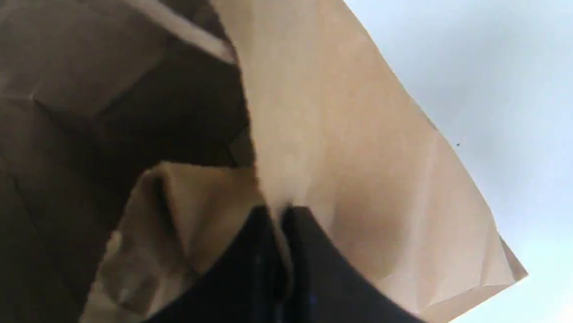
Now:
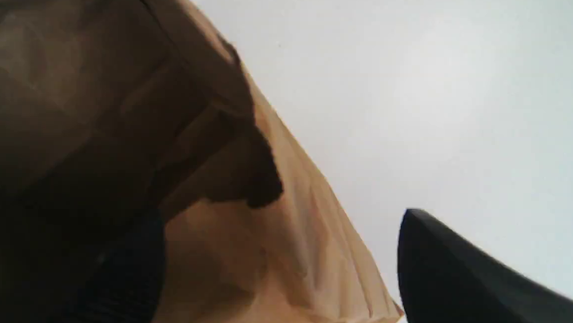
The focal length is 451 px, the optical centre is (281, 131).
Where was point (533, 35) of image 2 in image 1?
out of view
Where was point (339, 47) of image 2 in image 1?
out of view
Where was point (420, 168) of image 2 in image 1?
out of view
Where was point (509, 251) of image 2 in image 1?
out of view
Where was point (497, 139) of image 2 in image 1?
out of view
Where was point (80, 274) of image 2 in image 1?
on the gripper
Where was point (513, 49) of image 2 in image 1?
out of view
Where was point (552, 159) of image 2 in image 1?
out of view
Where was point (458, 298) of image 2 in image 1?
on the gripper
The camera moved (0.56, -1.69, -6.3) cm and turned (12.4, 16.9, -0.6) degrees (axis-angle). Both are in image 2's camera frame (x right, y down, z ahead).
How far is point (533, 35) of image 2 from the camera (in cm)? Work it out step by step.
Match in image 1: out of view, so can't triangulate
Depth by eye ≈ 39.3 cm
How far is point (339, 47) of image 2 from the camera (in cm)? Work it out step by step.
Match in image 1: out of view, so can't triangulate
Depth by eye ≈ 43.0 cm
